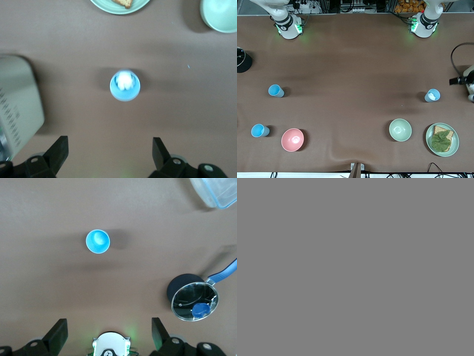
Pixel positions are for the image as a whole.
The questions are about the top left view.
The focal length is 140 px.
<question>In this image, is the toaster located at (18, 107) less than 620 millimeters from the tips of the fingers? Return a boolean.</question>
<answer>true</answer>
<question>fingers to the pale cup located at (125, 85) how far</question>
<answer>The pale cup located at (125, 85) is 0.261 meters away.</answer>
